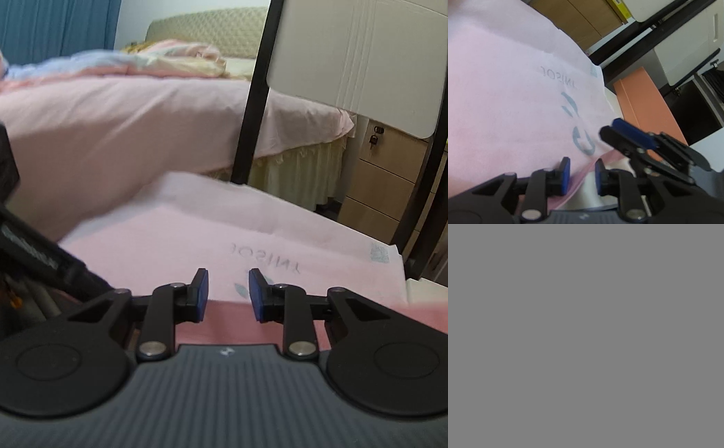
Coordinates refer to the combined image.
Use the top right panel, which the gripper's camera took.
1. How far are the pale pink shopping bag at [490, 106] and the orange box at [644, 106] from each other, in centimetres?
Around 41 cm
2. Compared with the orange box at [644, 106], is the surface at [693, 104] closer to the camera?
Nope
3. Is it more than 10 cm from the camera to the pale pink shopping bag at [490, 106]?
Yep
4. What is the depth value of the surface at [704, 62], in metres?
Around 0.61 m
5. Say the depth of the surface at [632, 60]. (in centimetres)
Around 45 cm
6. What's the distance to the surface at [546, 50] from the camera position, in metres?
Around 0.28 m
